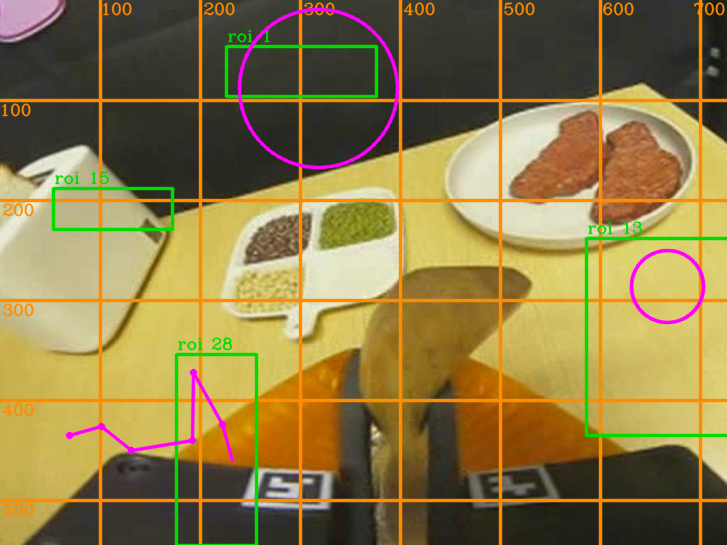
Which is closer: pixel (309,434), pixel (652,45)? pixel (309,434)
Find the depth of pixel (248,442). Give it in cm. 10.2 cm
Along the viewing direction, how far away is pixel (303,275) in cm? 42.6 cm
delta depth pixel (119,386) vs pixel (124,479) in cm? 35.2 cm
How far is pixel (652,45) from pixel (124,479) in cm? 77.4 cm
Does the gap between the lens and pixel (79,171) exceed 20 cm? yes
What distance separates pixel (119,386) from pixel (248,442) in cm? 39.4 cm
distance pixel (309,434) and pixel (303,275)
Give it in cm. 32.4 cm
